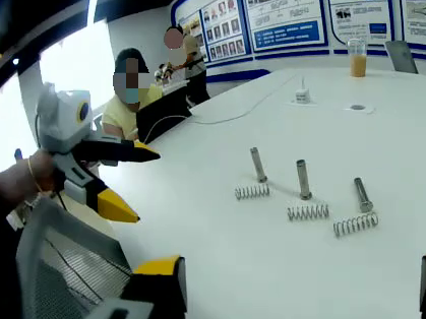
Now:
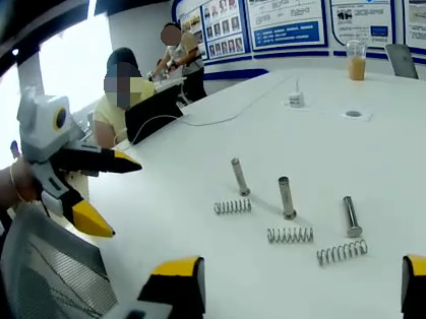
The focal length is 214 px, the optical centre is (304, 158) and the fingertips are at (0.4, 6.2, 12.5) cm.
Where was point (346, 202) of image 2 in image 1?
[357, 182]
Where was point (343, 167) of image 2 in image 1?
[351, 153]
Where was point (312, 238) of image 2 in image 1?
[328, 213]
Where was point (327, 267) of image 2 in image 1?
[343, 238]
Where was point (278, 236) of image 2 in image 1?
[297, 213]
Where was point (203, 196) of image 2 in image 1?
[221, 185]
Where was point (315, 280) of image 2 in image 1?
[331, 253]
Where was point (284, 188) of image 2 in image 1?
[301, 170]
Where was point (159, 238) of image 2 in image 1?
[179, 224]
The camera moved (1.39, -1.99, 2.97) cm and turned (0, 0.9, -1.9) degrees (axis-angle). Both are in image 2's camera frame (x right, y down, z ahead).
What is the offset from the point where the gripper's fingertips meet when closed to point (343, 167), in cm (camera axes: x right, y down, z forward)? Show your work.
Same point in image 1: (351, 153)
Lens distortion: small
Without the rotation = (351, 153) rotated by (0, -0.9, 1.9) degrees = (348, 155)
Parallax in y = 155 - 167 = -12 px
Pixels from centre = 155 - 158 = -3 px
Depth = (focal length · move down - pixels from centre · move ahead) / parallax = (214 · (-1.99) - (-3) · 2.97) / (-12) = (-425.86 - (-8.91)) / (-12) = -416.95 / (-12) = 34.7 cm
Right of the camera = (x - centre x) · depth / focal length = (343 - 304) · 34.7 / 214 = 6.3 cm
Down from the camera = (y - centre y) · depth / focal length = (167 - 158) · 34.7 / 214 = 1.5 cm
From the fingertips = (right, down, depth) - fingertips = (6.3, 1.5, 34.7) - (0.4, 6.2, 12.5) = (5.9, -4.7, 22.2) cm
Between the fingers? no
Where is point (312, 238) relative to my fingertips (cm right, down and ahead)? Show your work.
Same point in image 1: (328, 213)
Lens distortion: too large to triangulate
Estimated depth ≈ 22.9 cm
Right of the camera ≈ 0.9 cm
Down from the camera ≈ 8.9 cm
From the fingertips = (right, down, depth) - fingertips = (0.9, 8.9, 22.9) - (0.4, 6.2, 12.5) = (0.5, 2.7, 10.4) cm
Between the fingers? no
